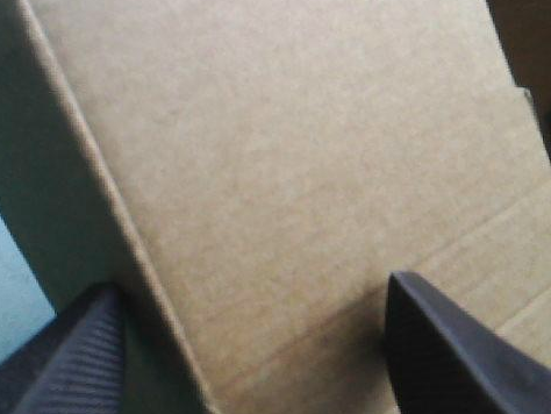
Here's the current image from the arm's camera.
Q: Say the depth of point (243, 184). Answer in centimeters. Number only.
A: 11.4
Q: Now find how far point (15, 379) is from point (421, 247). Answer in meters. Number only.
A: 0.092
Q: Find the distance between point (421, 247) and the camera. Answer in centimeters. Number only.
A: 13.8
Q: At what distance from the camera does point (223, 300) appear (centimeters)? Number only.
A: 11.1
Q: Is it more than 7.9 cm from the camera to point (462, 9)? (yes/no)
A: Yes.
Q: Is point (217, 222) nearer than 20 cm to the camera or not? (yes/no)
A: Yes.
